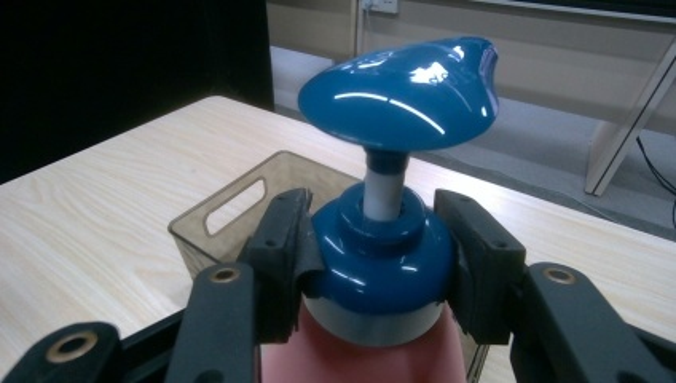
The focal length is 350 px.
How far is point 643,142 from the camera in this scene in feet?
6.065

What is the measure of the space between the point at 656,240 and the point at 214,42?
4.670 feet

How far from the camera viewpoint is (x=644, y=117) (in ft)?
4.100

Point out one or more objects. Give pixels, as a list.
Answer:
- clear box [239, 208]
- pump bottle [359, 351]

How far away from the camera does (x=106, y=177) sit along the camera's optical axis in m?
0.479

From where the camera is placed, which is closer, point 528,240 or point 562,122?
point 528,240

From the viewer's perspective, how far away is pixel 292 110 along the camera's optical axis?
83.36 inches

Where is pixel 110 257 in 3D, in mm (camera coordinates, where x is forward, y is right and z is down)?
(368, -242, 71)

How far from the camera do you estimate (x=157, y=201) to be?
44.1cm

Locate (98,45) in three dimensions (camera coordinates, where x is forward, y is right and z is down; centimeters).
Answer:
(94.1, -65.6, -39.9)

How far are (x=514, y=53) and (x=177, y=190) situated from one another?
4.603 ft

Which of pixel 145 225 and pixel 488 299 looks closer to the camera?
pixel 488 299

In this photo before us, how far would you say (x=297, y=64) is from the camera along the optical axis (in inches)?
107.59

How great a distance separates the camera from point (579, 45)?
125.0cm

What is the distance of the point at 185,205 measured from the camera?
0.436 m

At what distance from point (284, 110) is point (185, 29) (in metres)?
0.939

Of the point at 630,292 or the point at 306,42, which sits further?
the point at 306,42

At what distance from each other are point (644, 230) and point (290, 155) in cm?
158.4
